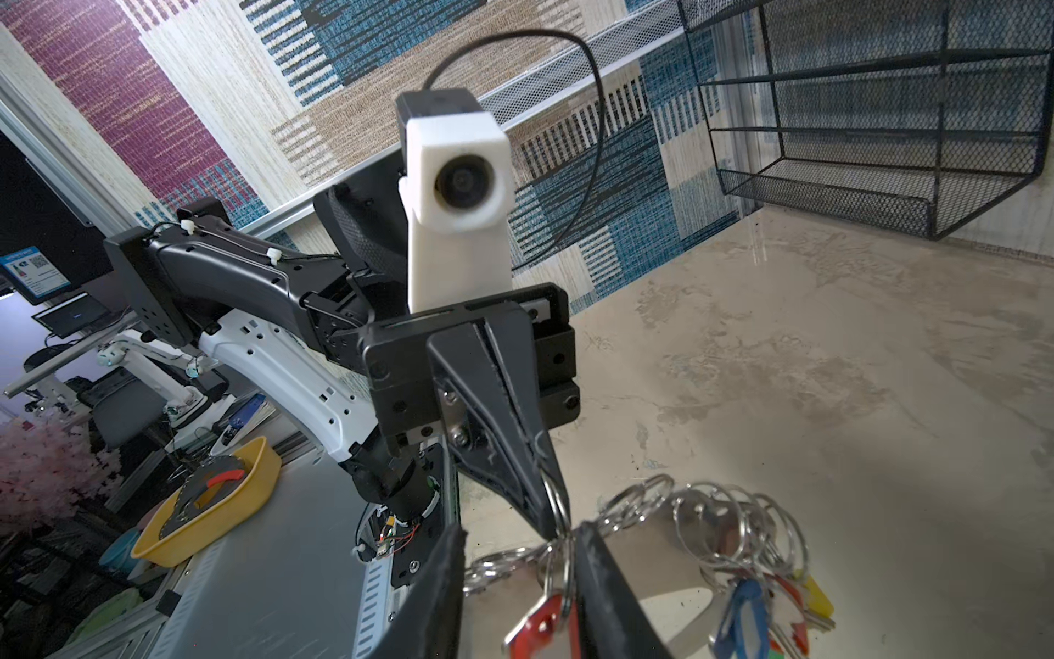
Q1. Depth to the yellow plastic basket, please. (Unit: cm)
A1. Roughly 72.9 cm from the viewpoint.

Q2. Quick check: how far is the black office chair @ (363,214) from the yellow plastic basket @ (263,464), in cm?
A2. Somewhere around 73.8 cm.

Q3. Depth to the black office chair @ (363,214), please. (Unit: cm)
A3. I'd say 20.8 cm.

